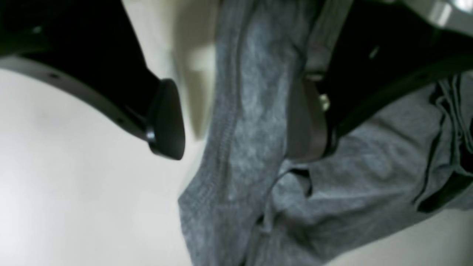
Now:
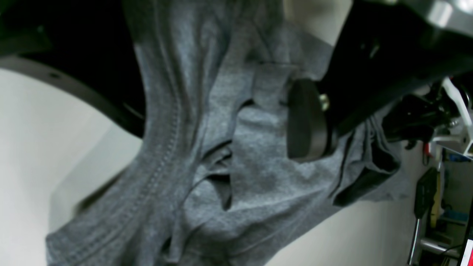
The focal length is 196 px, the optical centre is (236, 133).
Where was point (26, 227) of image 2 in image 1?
[170, 199]
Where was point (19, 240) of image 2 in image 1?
[164, 208]
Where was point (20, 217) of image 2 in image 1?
[167, 192]
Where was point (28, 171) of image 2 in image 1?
[174, 162]
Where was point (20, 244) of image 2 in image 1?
[164, 211]
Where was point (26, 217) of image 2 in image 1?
[170, 192]
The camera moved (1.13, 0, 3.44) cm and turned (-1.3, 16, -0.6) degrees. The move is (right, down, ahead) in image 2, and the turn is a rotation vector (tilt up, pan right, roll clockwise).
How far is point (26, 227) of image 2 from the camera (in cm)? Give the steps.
Match in image 1: (170, 199)
Lens distortion: small
Corrected for the turn = (170, 199) rotated by (1.3, -16, 0.6) degrees = (101, 203)
Disparity in x = 101 - 26 = 75 px
Pixels from centre = 101 - 236 = -135 px
Depth = (focal length * move right - pixels from centre * move ahead) / disparity = (196 * 1.13 - (-135) * 3.44) / 75 = (221.48 - (-464.4)) / 75 = 685.88 / 75 = 9.1 cm
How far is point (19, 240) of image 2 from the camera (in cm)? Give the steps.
Match in image 1: (164, 208)
Lens distortion: too large to triangulate
Depth by eye ≈ 8.4 cm
